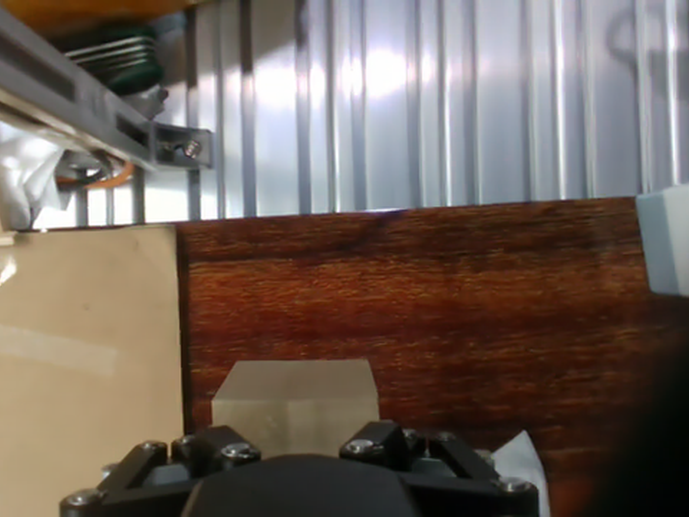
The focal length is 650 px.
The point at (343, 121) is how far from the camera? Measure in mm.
462 mm
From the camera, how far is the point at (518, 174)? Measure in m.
0.467 m
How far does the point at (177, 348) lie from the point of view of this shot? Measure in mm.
449 mm
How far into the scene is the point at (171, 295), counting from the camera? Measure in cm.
45.0 cm
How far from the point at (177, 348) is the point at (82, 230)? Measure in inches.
4.2 in
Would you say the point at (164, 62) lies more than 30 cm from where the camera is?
Yes
